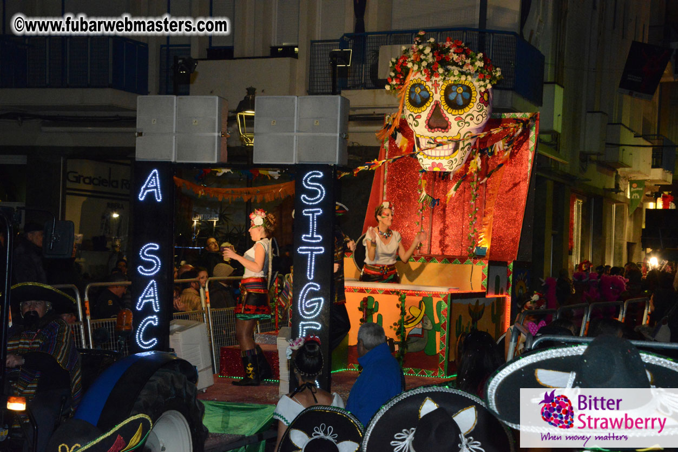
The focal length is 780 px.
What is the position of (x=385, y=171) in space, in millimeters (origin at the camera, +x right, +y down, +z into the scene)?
(754, -889, 12672)

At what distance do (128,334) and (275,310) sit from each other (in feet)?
8.74

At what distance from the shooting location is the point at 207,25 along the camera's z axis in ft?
57.8

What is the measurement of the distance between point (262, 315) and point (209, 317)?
1.76 meters

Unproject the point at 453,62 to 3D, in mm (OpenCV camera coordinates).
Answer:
(1599, -2285, 10961)

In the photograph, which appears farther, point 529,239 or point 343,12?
point 343,12

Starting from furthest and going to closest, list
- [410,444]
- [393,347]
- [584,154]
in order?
1. [584,154]
2. [393,347]
3. [410,444]

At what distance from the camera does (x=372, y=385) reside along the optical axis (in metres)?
5.33

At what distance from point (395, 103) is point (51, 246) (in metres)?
12.0

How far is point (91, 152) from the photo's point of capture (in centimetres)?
1839

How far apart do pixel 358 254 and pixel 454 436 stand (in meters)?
7.27

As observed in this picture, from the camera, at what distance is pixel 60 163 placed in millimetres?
18281

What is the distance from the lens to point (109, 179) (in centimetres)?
1911

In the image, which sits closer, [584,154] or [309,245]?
[309,245]

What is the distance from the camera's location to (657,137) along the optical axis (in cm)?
3259

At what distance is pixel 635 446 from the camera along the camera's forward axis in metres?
2.45

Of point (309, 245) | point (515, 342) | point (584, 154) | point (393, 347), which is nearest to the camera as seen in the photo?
point (515, 342)

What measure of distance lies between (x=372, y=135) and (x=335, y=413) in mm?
12410

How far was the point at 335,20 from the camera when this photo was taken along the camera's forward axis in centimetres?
1711

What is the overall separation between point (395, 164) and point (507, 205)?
1.98 m

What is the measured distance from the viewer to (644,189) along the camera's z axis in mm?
31188

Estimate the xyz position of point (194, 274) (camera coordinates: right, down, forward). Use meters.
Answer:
(-2.15, 0.73, 11.62)
